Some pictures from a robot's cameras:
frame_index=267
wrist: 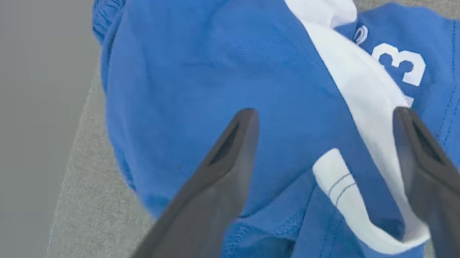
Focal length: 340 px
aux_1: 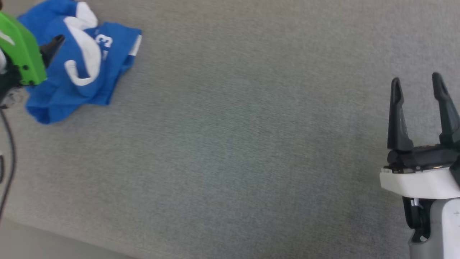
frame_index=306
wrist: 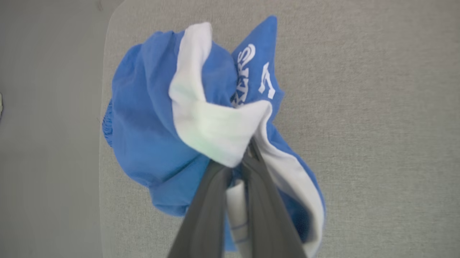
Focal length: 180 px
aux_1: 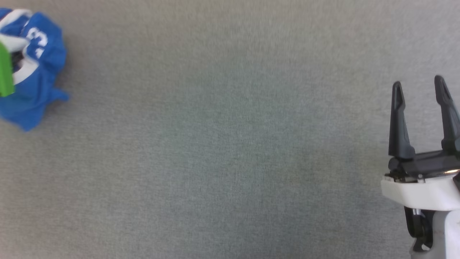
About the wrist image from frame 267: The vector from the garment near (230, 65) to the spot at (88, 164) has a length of 16 centimeters.
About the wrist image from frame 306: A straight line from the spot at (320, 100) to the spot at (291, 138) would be 5 centimeters long.
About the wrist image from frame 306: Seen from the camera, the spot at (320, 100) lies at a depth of 19 centimeters.
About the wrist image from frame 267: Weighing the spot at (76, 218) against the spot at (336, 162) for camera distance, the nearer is the spot at (336, 162).
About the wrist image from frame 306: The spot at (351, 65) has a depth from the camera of 18 centimeters.
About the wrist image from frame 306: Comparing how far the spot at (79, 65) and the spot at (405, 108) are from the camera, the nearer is the spot at (405, 108).
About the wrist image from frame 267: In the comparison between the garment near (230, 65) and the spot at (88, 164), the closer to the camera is the garment near (230, 65).
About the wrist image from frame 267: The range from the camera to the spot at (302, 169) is 16 centimeters.
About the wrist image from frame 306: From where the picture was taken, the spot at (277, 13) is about 21 centimeters away.
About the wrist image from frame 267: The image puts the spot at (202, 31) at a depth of 18 centimeters.
